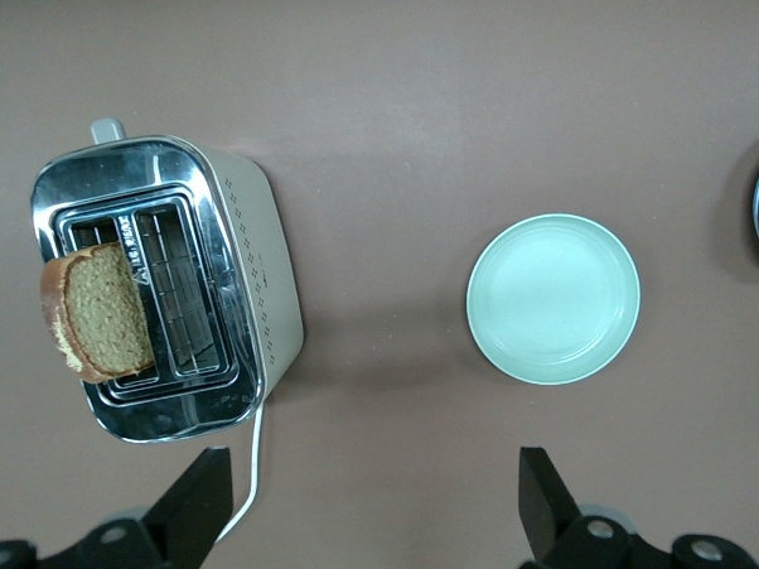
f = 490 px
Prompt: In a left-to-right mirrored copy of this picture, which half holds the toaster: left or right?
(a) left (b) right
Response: b

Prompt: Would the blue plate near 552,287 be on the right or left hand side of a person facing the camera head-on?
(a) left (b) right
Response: a

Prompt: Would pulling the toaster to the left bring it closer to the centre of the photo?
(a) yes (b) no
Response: b

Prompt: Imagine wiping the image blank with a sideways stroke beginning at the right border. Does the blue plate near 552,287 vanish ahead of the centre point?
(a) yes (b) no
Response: a

